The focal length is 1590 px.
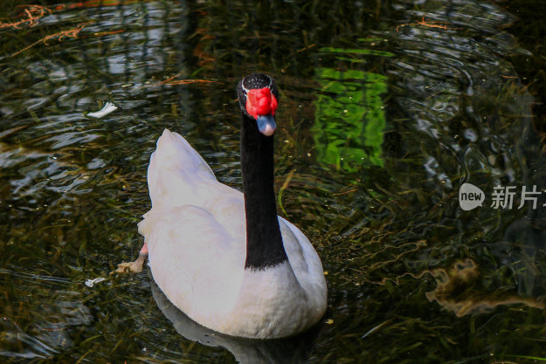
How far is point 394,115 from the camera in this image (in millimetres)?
12302

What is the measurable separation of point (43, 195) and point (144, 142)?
1.34 metres

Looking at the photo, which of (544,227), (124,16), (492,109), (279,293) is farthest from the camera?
(124,16)

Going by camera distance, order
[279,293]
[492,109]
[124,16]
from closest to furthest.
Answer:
[279,293] < [492,109] < [124,16]

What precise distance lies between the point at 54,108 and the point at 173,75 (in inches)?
49.9

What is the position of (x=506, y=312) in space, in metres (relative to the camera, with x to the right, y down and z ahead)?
(1.31, 0.73, 8.88)

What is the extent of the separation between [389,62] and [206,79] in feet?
5.21

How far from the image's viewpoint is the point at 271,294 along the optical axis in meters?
8.09

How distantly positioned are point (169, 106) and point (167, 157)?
2.60 metres

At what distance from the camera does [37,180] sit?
1110 cm

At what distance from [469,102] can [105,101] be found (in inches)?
115

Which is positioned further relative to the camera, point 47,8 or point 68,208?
point 47,8

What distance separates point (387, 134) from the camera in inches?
469

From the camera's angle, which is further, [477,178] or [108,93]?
[108,93]

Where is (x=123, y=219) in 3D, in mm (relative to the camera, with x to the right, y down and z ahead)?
(-972, 245, 10370)

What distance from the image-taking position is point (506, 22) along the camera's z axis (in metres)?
14.7

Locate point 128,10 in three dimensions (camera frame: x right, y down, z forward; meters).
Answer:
(-1.42, -1.69, 15.71)

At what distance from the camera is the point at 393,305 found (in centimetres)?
890

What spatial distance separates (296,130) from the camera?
12.1 metres

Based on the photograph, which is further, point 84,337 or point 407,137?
point 407,137

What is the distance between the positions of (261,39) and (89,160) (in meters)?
3.54

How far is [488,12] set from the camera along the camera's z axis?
15.0 meters

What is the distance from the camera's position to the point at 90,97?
1305 cm
